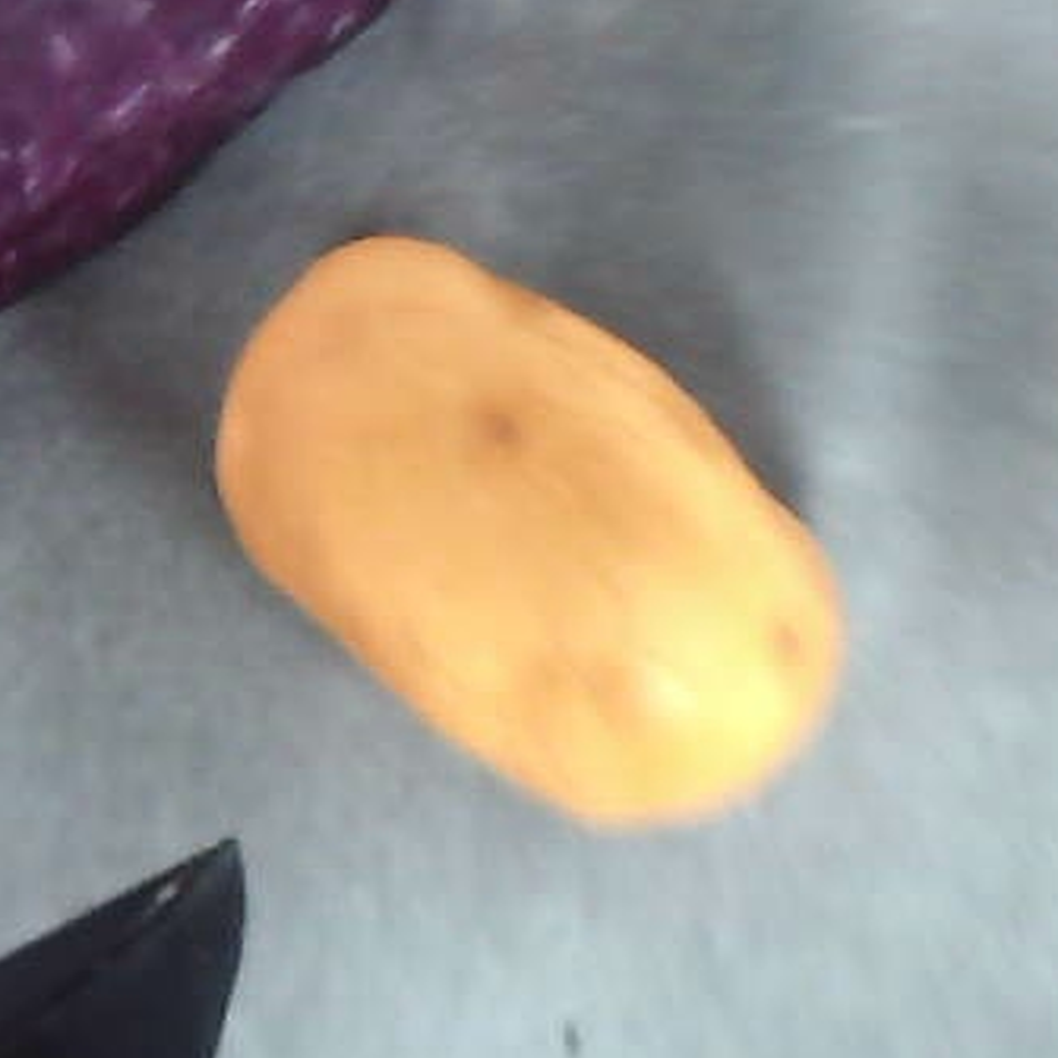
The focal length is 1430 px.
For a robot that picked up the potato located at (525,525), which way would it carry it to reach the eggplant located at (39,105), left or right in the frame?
Left
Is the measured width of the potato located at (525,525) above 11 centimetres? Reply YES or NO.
NO
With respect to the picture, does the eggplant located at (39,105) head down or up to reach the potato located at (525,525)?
Down
